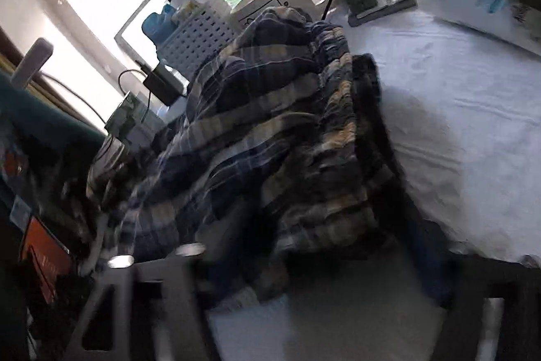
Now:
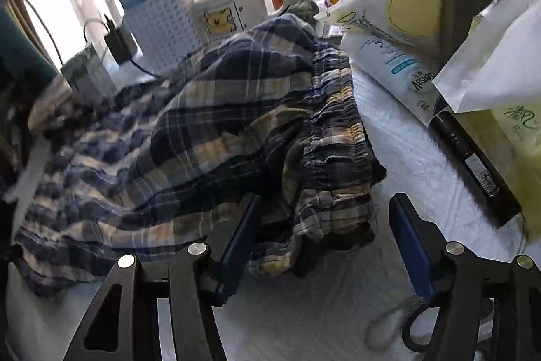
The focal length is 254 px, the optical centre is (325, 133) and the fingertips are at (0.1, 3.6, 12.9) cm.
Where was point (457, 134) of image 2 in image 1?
out of view
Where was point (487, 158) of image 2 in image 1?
out of view
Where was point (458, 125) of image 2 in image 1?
out of view
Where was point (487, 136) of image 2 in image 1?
out of view
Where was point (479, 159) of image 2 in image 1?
out of view
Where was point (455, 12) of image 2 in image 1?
out of view
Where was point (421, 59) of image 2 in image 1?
out of view
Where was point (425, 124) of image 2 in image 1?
out of view
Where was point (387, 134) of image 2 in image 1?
[502, 83]
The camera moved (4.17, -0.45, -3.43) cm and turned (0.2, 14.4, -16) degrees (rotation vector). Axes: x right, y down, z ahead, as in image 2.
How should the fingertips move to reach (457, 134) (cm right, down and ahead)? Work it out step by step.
In image 1: out of view, so can't triangulate
Depth by eye ≈ 15.1 cm
Right of the camera ≈ 8.7 cm
Down from the camera ≈ 0.1 cm
Offset = (right, down, depth) - fingertips = (8.7, 0.1, 15.1) - (0.1, 3.6, 12.9) = (8.6, -3.5, 2.2) cm
Is that point where the fingertips would close? no
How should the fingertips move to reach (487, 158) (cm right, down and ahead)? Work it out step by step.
In image 1: out of view, so can't triangulate
Depth by eye ≈ 13.5 cm
Right of the camera ≈ 10.1 cm
Down from the camera ≈ 1.5 cm
Offset = (right, down, depth) - fingertips = (10.1, 1.5, 13.5) - (0.1, 3.6, 12.9) = (10.0, -2.1, 0.6) cm
Is that point where the fingertips would close? no
